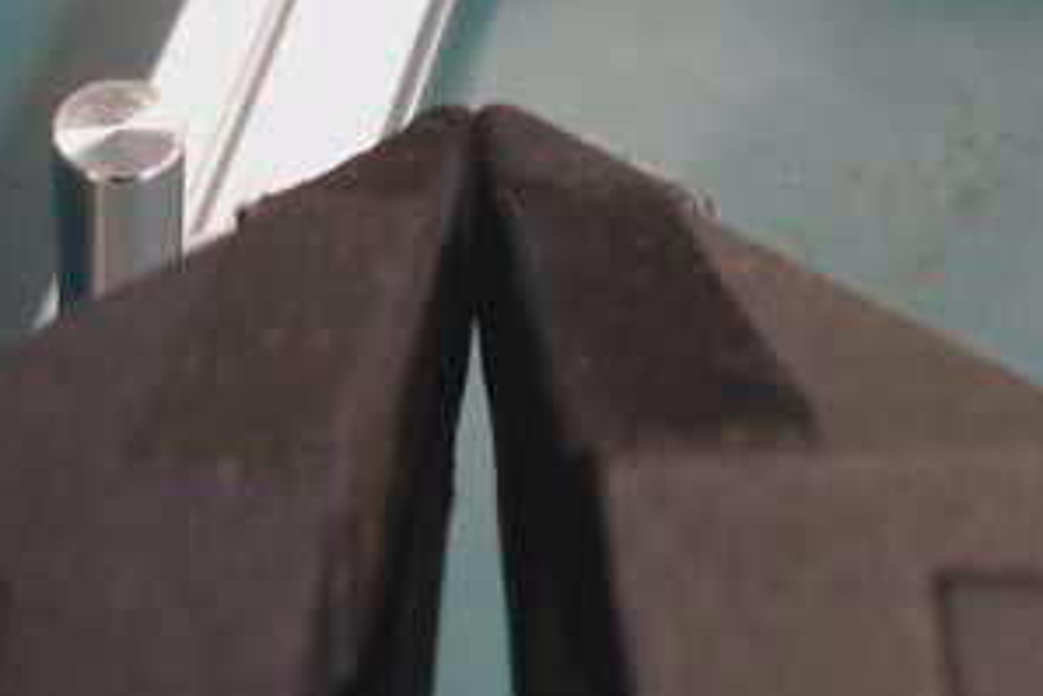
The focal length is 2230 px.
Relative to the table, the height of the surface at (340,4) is 2 cm.
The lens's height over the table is 22 cm.
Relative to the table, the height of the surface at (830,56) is 0 cm.
